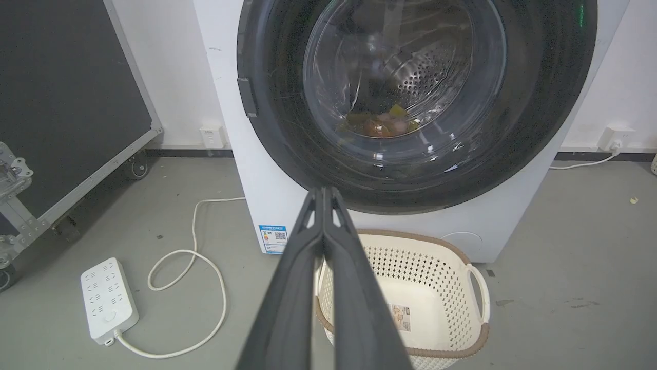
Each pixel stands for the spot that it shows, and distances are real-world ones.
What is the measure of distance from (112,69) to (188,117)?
30.7cm

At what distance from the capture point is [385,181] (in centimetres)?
46.9

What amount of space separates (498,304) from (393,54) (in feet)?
2.00

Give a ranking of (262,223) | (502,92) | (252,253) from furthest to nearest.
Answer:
(252,253) > (262,223) > (502,92)

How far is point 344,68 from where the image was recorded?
42.5cm

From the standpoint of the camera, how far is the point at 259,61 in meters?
0.37

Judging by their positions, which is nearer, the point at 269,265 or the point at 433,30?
the point at 433,30

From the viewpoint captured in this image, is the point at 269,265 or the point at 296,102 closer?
the point at 296,102

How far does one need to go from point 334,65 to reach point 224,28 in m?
0.18

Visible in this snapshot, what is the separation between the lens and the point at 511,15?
315 mm

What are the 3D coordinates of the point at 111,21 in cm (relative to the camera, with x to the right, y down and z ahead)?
(-76.8, -56.1, 84.6)

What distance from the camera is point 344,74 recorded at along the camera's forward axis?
0.43 m

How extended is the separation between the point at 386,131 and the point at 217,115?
85.7 cm

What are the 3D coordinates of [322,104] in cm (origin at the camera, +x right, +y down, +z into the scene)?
(-0.9, -13.4, 45.4)

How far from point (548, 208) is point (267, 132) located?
949 mm

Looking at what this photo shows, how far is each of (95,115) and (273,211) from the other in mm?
764

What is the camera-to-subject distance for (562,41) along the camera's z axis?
1.016ft

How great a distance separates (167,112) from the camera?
109.5 cm

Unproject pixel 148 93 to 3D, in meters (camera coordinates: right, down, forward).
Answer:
(-0.759, -0.359, 1.039)

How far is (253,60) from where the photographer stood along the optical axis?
372mm

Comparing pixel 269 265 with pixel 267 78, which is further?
pixel 269 265

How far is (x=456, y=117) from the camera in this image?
1.462ft

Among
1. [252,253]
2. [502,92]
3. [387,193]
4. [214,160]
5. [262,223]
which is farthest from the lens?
[214,160]
